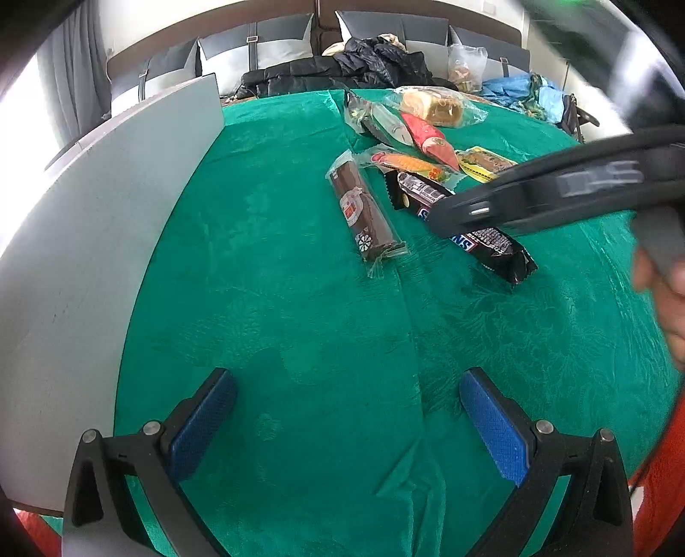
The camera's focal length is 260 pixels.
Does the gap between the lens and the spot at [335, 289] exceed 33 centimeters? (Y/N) N
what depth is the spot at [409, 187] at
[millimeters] 164 millimeters
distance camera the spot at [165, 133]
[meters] 0.160 meters
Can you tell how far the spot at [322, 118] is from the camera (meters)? 0.314 meters
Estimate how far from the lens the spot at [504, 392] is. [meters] 0.104 meters
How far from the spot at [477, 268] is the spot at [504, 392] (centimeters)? 7.8 centimeters
